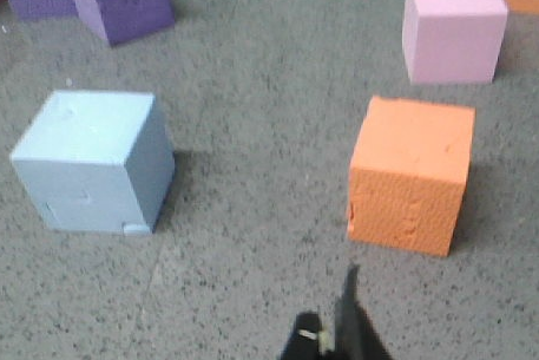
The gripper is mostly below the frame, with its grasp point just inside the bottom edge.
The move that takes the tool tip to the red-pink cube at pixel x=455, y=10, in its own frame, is 8.7 cm right, 5.0 cm up and 32.5 cm forward.
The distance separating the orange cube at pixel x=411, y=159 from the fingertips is 19.3 cm.
